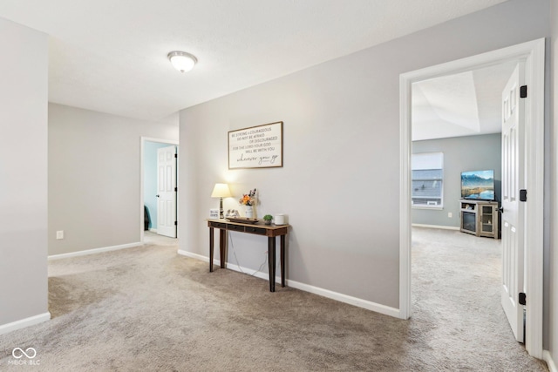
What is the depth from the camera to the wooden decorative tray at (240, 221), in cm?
335.2
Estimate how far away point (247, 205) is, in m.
3.451
